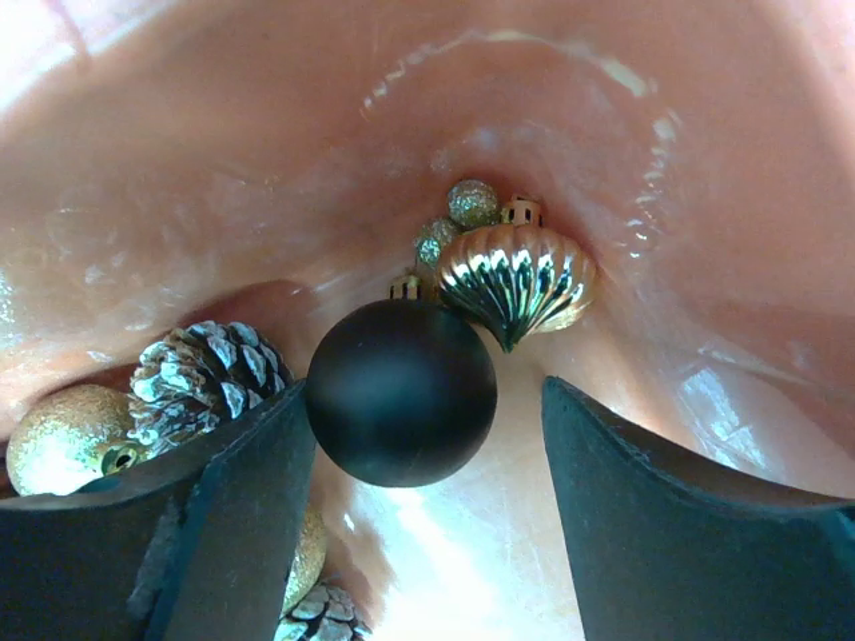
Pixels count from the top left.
How far do I need to slide sideways to line up with the pine cone at pixel (209,373)? -> Roughly 5.4 centimeters left.
What's the horizontal offset of the matte black bauble from the tool tip in this view? -> 0.5 centimeters left.
Let me know the depth of the pine cone at pixel (209,373). -> It's 13.0 centimeters away.
